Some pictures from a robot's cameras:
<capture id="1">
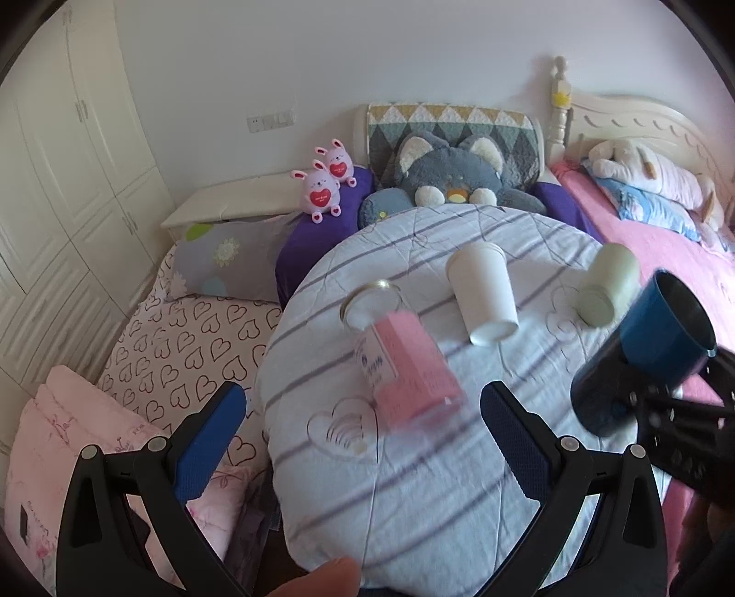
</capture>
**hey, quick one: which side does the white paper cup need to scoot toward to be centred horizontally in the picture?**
left

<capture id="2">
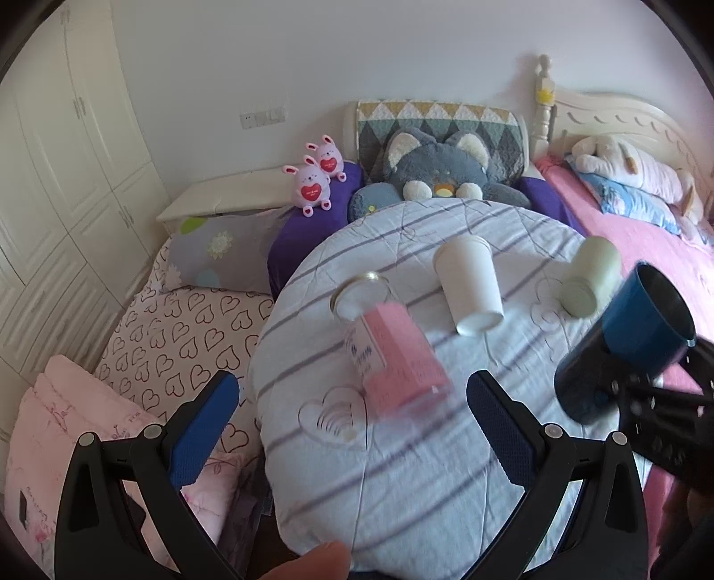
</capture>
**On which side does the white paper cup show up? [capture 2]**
right

